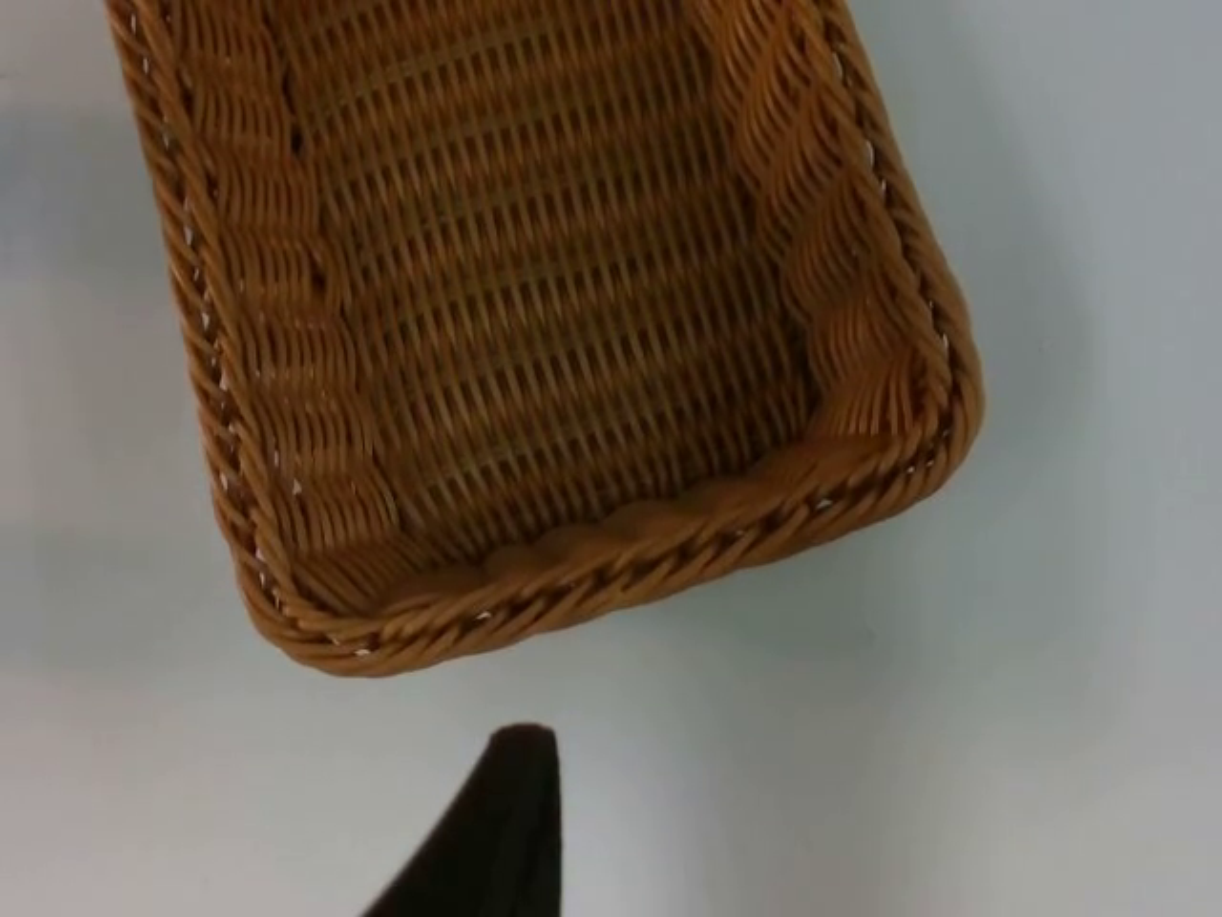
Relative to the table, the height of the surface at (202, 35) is 3.8 cm.
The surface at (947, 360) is 6.6 cm above the table.
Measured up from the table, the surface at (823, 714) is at 0.0 cm.
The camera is 35.1 cm above the table.
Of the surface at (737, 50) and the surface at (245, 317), the surface at (737, 50) is lower.
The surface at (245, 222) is 4.5 cm above the table.
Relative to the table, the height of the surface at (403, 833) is 0.0 cm.
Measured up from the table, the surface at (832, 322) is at 3.0 cm.
